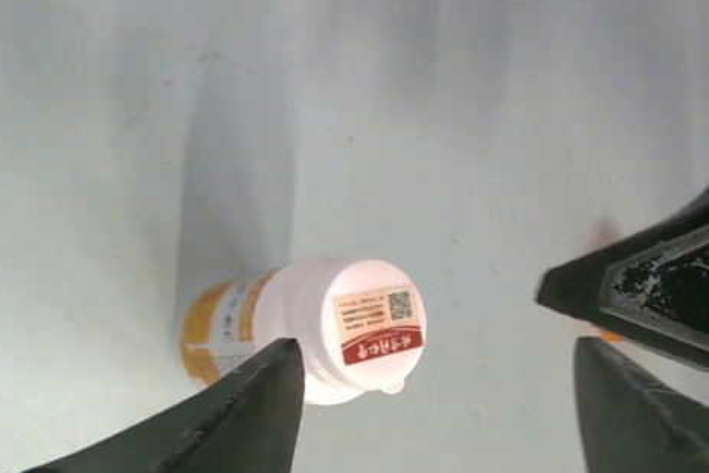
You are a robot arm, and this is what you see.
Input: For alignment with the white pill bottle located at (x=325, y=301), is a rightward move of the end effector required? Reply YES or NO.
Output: NO
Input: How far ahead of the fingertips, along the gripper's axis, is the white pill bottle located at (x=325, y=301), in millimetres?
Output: 35 millimetres
